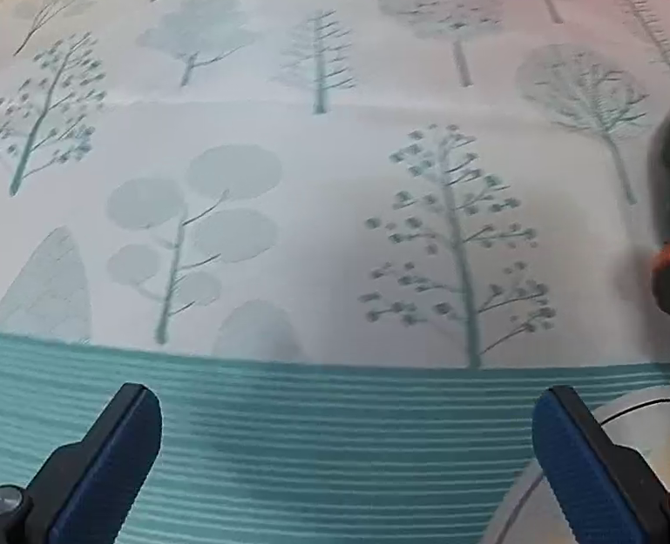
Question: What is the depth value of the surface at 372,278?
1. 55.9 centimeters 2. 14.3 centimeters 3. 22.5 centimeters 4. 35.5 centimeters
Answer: 3

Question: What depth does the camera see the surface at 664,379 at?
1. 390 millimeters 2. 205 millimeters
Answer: 2

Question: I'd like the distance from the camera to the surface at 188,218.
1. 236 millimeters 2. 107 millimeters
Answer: 1

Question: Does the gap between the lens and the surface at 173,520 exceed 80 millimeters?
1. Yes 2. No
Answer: 1

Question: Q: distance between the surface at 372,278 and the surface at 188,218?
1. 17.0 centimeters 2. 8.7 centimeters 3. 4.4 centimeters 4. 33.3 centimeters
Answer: 2

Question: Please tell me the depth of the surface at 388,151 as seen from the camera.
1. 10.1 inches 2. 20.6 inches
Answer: 1

